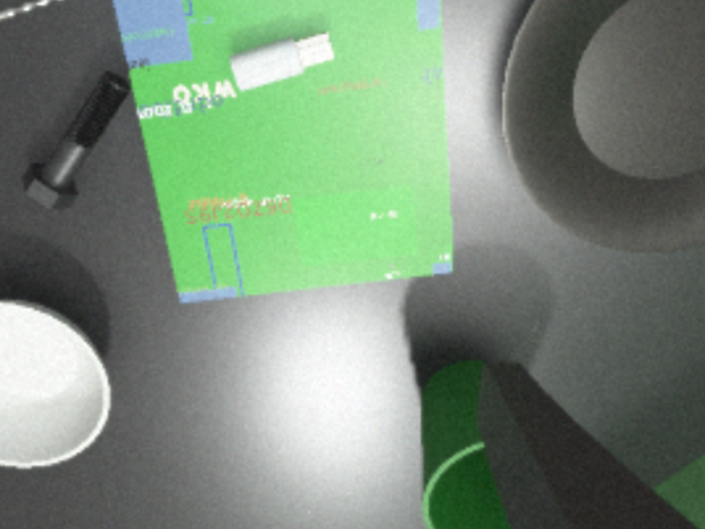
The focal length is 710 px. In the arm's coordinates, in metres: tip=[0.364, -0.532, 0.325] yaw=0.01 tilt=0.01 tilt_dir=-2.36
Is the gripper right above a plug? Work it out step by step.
Plug: pixel (280, 59)
Going straight down, the gripper lands at: (275, 33)
Error right in the image ~ 0.003 m
Error up in the image ~ -0.009 m
Image right, in the arm's axes = (cos(yaw), sin(yaw)) = (cos(0.01), sin(0.01)) = (1.000, 0.010)
Image up, in the arm's axes = (-sin(yaw), cos(yaw)) = (-0.010, 1.000)
Move = error right * image right + error up * image up = 0.003 * (1.000, 0.010) + (-0.009) * (-0.010, 1.000) = (0.003, -0.009) m
Target = tip + move = (0.364, -0.532) + (0.003, -0.009) = (0.367, -0.541) m
Length of the move = sqrt(0.003**2 + (-0.009)**2) = 0.009 m
Lined up (within 0.02 m)? 0.009 < 0.02, so yes
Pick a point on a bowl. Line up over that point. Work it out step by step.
Bowl: pixel (14, 382)
Going straight down, the gripper lands at: (275, 33)
Error right in the image ~ -0.164 m
Error up in the image ~ -0.210 m
Image right, in the arm's axes = (cos(yaw), sin(yaw)) = (cos(0.01), sin(0.01)) = (1.000, 0.010)
Image up, in the arm's axes = (-sin(yaw), cos(yaw)) = (-0.010, 1.000)
Move = error right * image right + error up * image up = -0.164 * (1.000, 0.010) + (-0.210) * (-0.010, 1.000) = (-0.162, -0.212) m
Target = tip + move = (0.364, -0.532) + (-0.162, -0.212) = (0.202, -0.744) m
Length of the move = sqrt((-0.162)**2 + (-0.212)**2) = 0.267 m
Lined up before the move (within 0.02 m)? 0.267 >= 0.02, so no
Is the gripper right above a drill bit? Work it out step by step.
Drill bit: pixel (11, 11)
Going straight down, the gripper lands at: (275, 33)
Error right in the image ~ -0.130 m
Error up in the image ~ 0.008 m
Image right, in the arm's axes = (cos(yaw), sin(yaw)) = (cos(0.01), sin(0.01)) = (1.000, 0.010)
Image up, in the arm's axes = (-sin(yaw), cos(yaw)) = (-0.010, 1.000)
Move = error right * image right + error up * image up = -0.130 * (1.000, 0.010) + 0.008 * (-0.010, 1.000) = (-0.130, 0.007) m
Target = tip + move = (0.364, -0.532) + (-0.130, 0.007) = (0.234, -0.525) m
Length of the move = sqrt((-0.130)**2 + 0.007**2) = 0.130 m
Lined up (within 0.02 m)? 0.130 >= 0.02, so no
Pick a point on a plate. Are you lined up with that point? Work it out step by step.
Plate: pixel (690, 69)
Going straight down, the gripper lands at: (275, 33)
Error right in the image ~ 0.209 m
Error up in the image ~ -0.022 m
Image right, in the arm's axes = (cos(yaw), sin(yaw)) = (cos(0.01), sin(0.01)) = (1.000, 0.010)
Image up, in the arm's axes = (-sin(yaw), cos(yaw)) = (-0.010, 1.000)
Move = error right * image right + error up * image up = 0.209 * (1.000, 0.010) + (-0.022) * (-0.010, 1.000) = (0.209, -0.020) m
Target = tip + move = (0.364, -0.532) + (0.209, -0.020) = (0.573, -0.552) m
Length of the move = sqrt(0.209**2 + (-0.020)**2) = 0.210 m
Lined up (within 0.02 m)? 0.210 >= 0.02, so no
